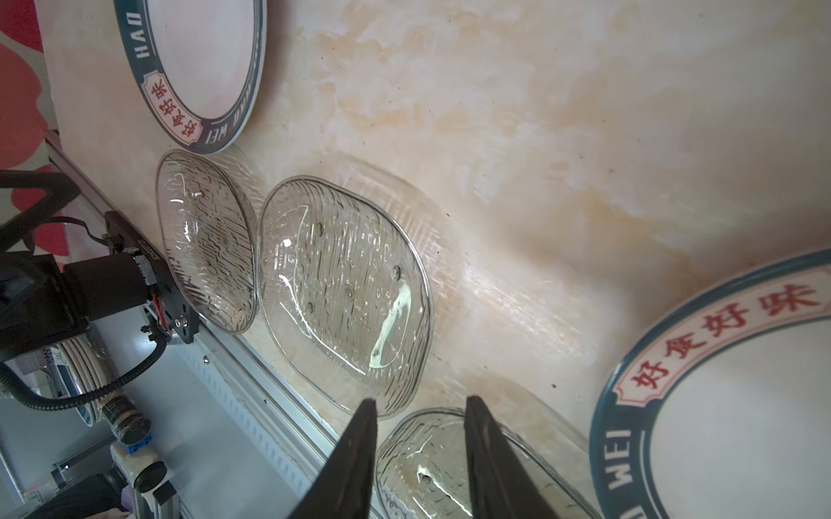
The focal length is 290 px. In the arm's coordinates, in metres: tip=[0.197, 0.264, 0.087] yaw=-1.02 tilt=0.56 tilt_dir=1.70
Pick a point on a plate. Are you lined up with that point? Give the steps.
Plate: pixel (711, 424)
Going straight down, the gripper lands at: (484, 316)
Offset right in the image ≈ 0.093 m
Offset up in the image ≈ -0.018 m
Image right, in the arm's axes = (cos(yaw), sin(yaw)) = (cos(-1.02), sin(-1.02)) = (0.523, -0.852)
Image up, in the arm's axes = (-sin(yaw), cos(yaw)) = (0.852, 0.523)
Move = offset right * image right + offset up * image up = 0.093 * (0.523, -0.852) + (-0.018) * (0.852, 0.523) = (0.033, -0.089) m
Goal = tip + move = (0.197, 0.264) + (0.033, -0.089) = (0.230, 0.175) m
Length of the move = sqrt(0.033^2 + (-0.089)^2) = 0.095 m
Lined up (within 0.02 m)? 0.095 >= 0.02, so no
